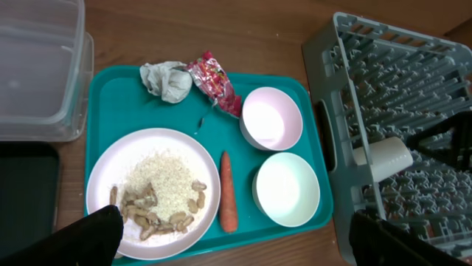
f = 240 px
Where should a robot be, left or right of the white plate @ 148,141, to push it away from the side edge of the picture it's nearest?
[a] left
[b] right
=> a
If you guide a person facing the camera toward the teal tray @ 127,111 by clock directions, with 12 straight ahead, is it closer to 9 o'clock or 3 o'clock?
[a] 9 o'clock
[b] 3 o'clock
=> b
